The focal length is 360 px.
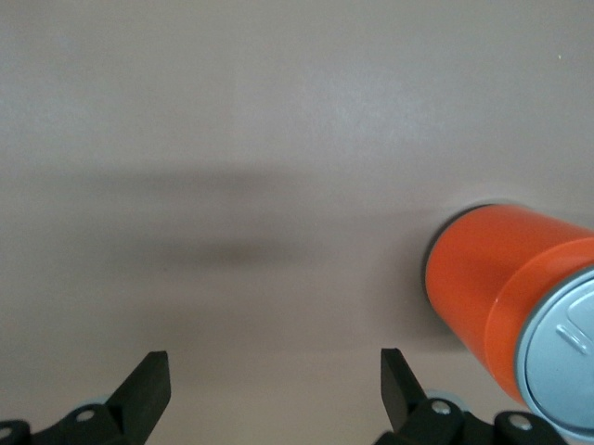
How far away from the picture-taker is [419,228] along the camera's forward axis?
47.3 cm

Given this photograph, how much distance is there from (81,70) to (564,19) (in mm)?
577

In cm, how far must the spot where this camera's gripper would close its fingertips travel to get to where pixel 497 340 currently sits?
24.2

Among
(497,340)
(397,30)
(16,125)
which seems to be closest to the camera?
(497,340)

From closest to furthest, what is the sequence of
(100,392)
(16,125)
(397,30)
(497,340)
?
(497,340) < (397,30) < (16,125) < (100,392)

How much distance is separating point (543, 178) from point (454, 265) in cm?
18.2

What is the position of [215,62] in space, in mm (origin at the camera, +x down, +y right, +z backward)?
(-195, -100, -430)

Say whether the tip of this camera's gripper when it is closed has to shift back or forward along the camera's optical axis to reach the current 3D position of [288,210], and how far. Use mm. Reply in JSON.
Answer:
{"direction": "forward", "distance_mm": 306}

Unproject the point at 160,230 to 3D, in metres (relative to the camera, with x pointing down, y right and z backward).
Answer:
(0.009, -0.185, -0.477)

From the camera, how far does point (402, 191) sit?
0.462m

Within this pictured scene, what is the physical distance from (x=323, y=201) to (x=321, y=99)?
0.126 metres

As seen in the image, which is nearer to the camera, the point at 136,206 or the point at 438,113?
the point at 438,113

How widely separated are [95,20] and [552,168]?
59.1 cm

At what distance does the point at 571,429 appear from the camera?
0.306 m

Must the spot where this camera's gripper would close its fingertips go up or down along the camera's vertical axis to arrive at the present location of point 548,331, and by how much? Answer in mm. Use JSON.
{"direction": "down", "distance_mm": 26}

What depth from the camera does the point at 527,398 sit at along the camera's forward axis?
29.6 cm

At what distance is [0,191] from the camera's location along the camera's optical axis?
1.530 ft

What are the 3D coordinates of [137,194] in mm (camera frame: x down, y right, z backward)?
(-39, -210, -466)

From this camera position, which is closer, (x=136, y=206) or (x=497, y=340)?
(x=497, y=340)

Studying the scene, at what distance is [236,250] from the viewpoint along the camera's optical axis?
1.582 ft

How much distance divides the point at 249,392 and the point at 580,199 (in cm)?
52.8

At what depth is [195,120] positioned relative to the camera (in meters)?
0.445

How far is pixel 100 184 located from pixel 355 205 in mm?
332

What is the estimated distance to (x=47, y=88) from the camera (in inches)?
17.23

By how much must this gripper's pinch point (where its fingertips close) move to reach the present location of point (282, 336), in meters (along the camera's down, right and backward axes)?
(0.101, -0.013, -0.347)

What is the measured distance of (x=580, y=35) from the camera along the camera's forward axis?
419mm

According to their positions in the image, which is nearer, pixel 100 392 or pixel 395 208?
pixel 395 208
